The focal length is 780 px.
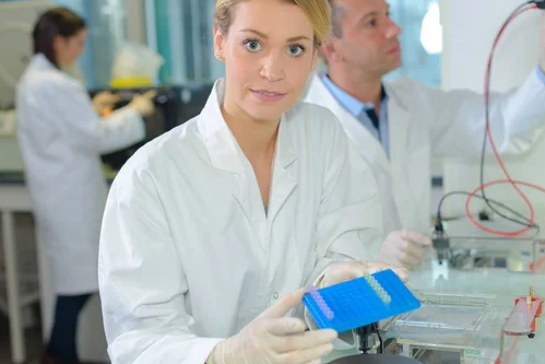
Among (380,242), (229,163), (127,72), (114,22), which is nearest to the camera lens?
(229,163)

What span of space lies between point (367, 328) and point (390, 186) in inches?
34.1

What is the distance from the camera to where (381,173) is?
5.90 feet

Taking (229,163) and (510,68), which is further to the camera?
(510,68)

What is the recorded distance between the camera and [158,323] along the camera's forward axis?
1093 millimetres

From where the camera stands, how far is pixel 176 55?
375 cm

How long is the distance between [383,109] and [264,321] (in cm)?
105

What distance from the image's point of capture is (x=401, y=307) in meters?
0.92

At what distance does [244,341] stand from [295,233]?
389 millimetres

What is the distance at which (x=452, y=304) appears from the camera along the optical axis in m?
1.10

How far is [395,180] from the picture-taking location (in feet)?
5.97

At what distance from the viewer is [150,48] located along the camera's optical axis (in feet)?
12.2

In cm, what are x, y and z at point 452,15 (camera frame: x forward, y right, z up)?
(178, 41, 38)

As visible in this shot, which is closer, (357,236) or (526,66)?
(357,236)

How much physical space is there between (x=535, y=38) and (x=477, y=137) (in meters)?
0.27

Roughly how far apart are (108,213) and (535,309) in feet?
2.07

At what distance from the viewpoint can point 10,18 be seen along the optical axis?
3523mm

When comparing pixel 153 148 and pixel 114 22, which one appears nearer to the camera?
pixel 153 148

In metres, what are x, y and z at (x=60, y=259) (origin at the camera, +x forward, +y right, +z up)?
(2.73, -0.75, -0.27)

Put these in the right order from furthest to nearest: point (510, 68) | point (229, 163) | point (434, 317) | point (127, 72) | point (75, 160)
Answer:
point (127, 72) > point (75, 160) > point (510, 68) > point (229, 163) > point (434, 317)

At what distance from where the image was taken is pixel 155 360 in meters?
1.05

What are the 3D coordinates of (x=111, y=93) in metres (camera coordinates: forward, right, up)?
(3.03, -0.63, 0.35)

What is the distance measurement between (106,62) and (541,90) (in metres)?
2.66
